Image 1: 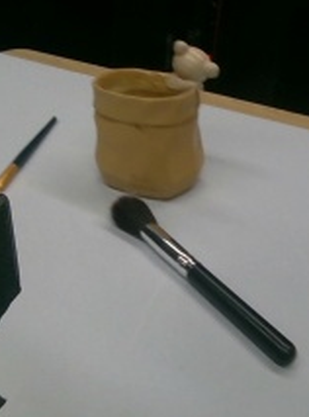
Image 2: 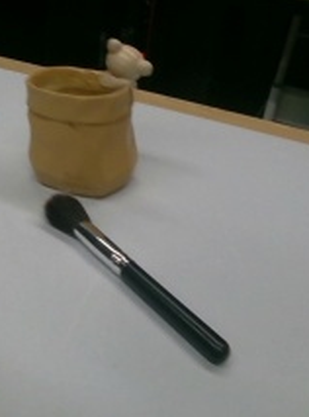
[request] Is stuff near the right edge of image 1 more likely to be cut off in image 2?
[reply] no
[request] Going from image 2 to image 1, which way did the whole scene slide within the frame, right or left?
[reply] right
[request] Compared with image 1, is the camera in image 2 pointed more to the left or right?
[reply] right
